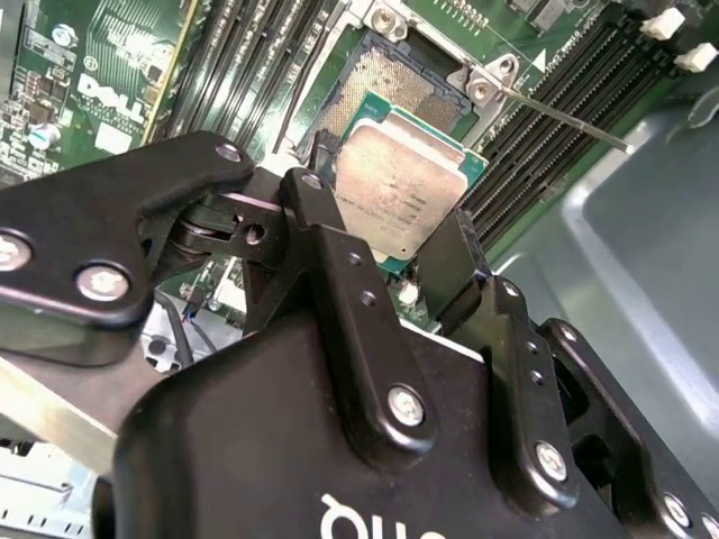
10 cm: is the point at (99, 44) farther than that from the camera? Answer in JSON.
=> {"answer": true}
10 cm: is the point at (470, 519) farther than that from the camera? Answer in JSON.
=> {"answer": false}
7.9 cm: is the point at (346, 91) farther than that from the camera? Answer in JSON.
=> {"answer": true}
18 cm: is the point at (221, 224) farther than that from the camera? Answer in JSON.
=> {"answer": false}
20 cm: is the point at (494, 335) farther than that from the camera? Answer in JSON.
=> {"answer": false}
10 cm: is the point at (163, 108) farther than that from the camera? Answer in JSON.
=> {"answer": true}
